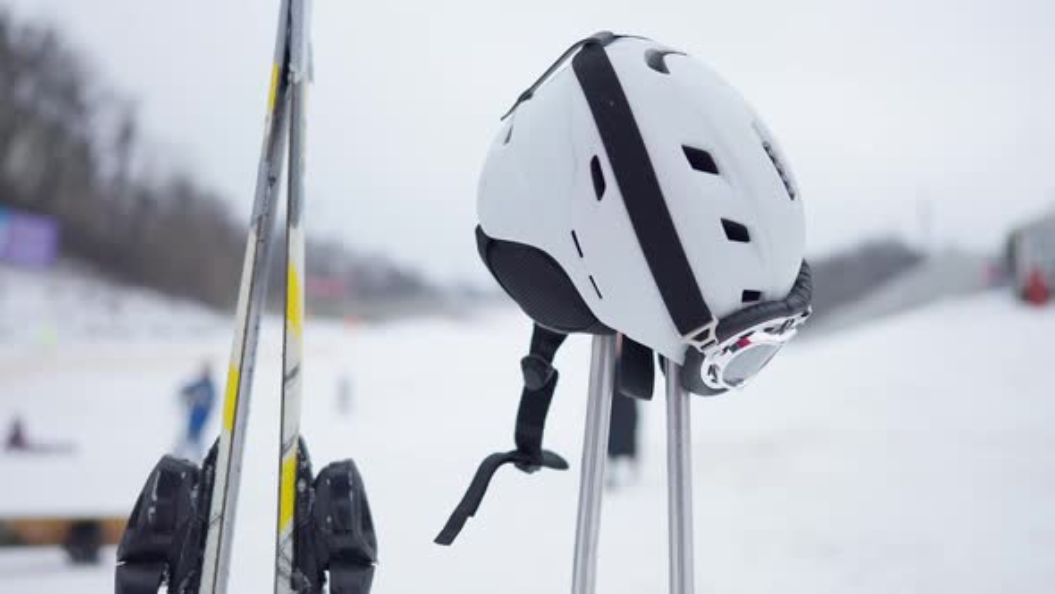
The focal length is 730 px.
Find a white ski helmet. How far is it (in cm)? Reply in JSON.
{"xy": [637, 229], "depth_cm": 53.1}
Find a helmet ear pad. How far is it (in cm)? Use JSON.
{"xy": [539, 285], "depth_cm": 60.9}
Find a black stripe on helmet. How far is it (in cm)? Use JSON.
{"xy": [641, 190], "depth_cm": 52.9}
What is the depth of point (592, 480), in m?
0.60
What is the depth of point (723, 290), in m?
0.54
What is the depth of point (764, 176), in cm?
56.2
